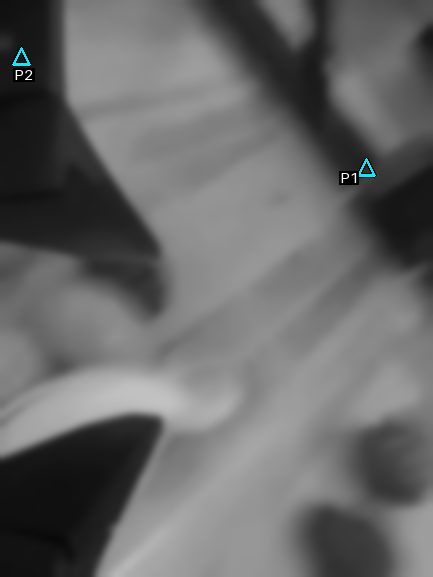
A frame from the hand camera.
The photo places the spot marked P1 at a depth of 42.7 cm.
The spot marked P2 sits 3.6 cm from the camera.
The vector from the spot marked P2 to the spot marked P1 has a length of 44.4 cm.
